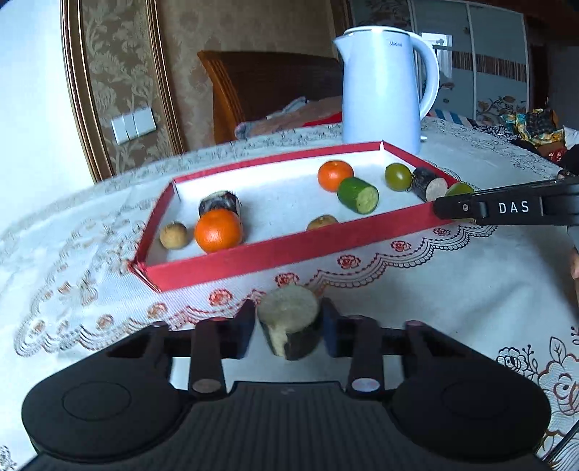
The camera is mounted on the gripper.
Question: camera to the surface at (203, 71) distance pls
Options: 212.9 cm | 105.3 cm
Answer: 105.3 cm

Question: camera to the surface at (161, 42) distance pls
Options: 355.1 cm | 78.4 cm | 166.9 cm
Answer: 78.4 cm

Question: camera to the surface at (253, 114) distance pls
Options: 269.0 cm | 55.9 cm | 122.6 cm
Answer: 122.6 cm

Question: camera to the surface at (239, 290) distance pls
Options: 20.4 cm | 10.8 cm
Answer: 20.4 cm

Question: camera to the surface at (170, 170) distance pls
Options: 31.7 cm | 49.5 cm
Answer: 49.5 cm

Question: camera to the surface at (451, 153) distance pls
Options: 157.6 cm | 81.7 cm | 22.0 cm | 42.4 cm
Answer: 42.4 cm

